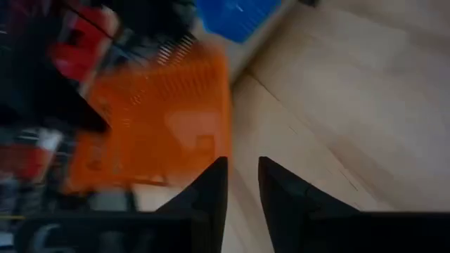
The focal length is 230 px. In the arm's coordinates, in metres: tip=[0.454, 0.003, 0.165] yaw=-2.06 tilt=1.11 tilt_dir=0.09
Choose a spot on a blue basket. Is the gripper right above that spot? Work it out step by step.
Blue basket: pixel (233, 17)
Going straight down, the gripper lands at: (371, 206)
Error right in the image: about -0.063 m
Error up in the image: about 0.233 m
Image right, in the arm's axes = (cos(yaw), sin(yaw)) = (cos(-2.06), sin(-2.06)) = (-0.470, -0.883)
Image up, in the arm's axes = (-sin(yaw), cos(yaw)) = (0.883, -0.470)
Move = error right * image right + error up * image up = -0.063 * (-0.470, -0.883) + 0.233 * (0.883, -0.470) = (0.235, -0.054) m
Target = tip + move = (0.454, 0.003) + (0.235, -0.054) = (0.689, -0.051) m
Distance to move = sqrt(0.235^2 + (-0.054)^2) = 0.241 m
Lined up (within 0.02 m)? 0.241 >= 0.02, so no
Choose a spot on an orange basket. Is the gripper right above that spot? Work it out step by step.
Orange basket: pixel (162, 104)
Going straight down, the gripper lands at: (371, 206)
Error right in the image: about -0.136 m
Error up in the image: about 0.112 m
Image right, in the arm's axes = (cos(yaw), sin(yaw)) = (cos(-2.06), sin(-2.06)) = (-0.470, -0.883)
Image up, in the arm's axes = (-sin(yaw), cos(yaw)) = (0.883, -0.470)
Move = error right * image right + error up * image up = -0.136 * (-0.470, -0.883) + 0.112 * (0.883, -0.470) = (0.163, 0.067) m
Target = tip + move = (0.454, 0.003) + (0.163, 0.067) = (0.617, 0.070) m
Distance to move = sqrt(0.163^2 + 0.067^2) = 0.176 m
Lined up (within 0.02 m)? 0.176 >= 0.02, so no
